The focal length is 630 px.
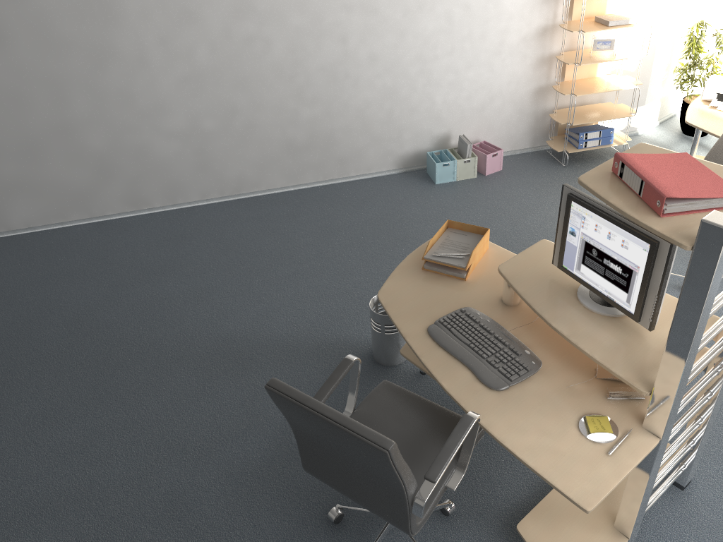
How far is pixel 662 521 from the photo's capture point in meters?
2.66

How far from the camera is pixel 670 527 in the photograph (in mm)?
2641

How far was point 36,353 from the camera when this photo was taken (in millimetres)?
3833

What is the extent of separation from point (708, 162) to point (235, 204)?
3833mm

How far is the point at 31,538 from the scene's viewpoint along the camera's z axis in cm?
279

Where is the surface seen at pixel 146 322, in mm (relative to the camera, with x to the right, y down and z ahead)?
(-1377, 332, 4011)

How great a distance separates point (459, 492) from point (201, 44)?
141 inches

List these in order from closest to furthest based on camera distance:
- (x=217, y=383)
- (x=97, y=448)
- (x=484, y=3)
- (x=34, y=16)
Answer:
(x=97, y=448) < (x=217, y=383) < (x=34, y=16) < (x=484, y=3)

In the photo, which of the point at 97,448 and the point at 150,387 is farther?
the point at 150,387

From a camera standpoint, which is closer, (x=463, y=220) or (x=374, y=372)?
(x=374, y=372)

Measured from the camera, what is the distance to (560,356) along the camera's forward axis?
2.48 metres

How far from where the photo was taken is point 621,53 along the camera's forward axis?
5.10m

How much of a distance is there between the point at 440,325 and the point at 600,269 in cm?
68

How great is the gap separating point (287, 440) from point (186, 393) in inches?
27.3

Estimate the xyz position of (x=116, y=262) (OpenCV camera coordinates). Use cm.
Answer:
(-181, -7, 463)

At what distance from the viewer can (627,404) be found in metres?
2.26

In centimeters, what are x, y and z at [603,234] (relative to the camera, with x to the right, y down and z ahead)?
(89, -13, 231)

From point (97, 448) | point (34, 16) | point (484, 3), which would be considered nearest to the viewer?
point (97, 448)

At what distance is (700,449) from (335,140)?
11.9ft

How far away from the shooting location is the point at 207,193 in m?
5.27

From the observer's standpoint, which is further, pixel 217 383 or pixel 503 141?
pixel 503 141

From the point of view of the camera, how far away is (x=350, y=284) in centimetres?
421

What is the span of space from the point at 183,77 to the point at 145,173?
2.79 ft
